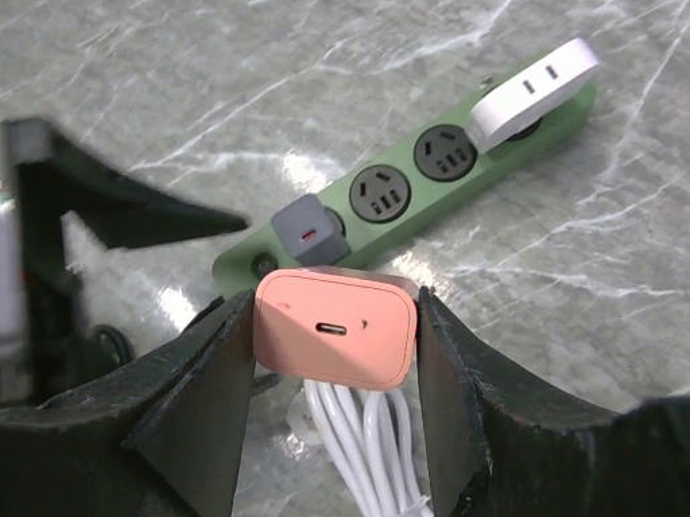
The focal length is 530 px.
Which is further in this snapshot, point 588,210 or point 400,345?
point 588,210

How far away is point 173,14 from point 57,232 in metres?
0.266

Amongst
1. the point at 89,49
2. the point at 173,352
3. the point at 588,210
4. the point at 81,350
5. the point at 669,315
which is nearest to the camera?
the point at 173,352

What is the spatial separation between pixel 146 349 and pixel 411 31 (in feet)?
0.923

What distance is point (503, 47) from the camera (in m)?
0.345

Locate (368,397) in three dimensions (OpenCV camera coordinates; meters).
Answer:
(0.012, 0.072, 0.275)

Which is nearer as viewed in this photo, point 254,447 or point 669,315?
point 669,315

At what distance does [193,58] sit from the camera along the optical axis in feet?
1.309

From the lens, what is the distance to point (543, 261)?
30.8 cm

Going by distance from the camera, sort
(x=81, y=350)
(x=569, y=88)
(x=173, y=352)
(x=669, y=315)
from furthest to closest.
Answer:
(x=669, y=315), (x=569, y=88), (x=81, y=350), (x=173, y=352)

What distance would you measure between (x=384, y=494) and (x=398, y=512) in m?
0.011

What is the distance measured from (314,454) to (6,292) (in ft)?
0.705

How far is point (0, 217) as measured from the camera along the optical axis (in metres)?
0.142

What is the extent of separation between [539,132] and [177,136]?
0.820 ft

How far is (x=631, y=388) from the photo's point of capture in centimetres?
28.3

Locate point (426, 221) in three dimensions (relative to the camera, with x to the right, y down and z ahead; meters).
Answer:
(0.049, -0.022, 0.319)

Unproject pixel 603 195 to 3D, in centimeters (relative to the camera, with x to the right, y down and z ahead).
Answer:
(15.3, -3.7, 30.9)

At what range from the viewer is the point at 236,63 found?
389 millimetres

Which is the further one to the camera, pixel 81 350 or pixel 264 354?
pixel 81 350

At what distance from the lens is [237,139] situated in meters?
0.373

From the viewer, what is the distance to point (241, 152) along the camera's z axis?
370 millimetres

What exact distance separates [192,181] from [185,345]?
28.9 centimetres

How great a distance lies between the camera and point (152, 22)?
1.366 ft
